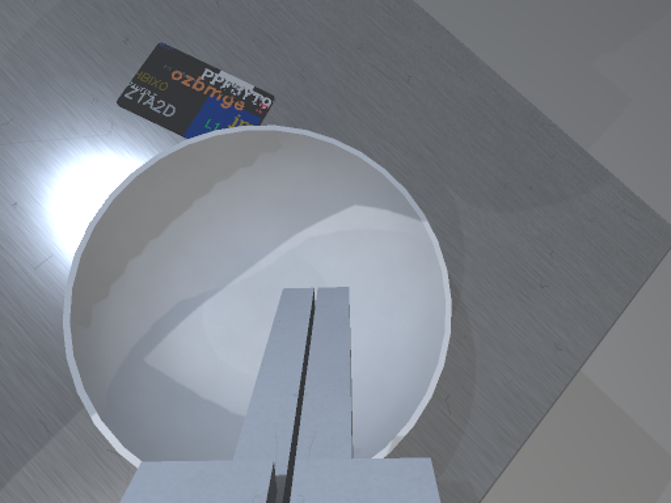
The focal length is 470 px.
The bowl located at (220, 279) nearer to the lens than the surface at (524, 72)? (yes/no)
Yes.
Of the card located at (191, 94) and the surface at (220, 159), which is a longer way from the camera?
card located at (191, 94)
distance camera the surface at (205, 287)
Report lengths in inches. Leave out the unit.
10.6
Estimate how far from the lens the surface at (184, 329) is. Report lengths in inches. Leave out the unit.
10.3
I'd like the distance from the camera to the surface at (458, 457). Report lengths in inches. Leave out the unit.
10.4
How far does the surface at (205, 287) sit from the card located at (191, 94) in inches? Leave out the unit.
5.0
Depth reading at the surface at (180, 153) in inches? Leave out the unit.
9.5
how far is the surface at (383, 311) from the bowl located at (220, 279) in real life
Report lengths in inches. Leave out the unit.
3.7
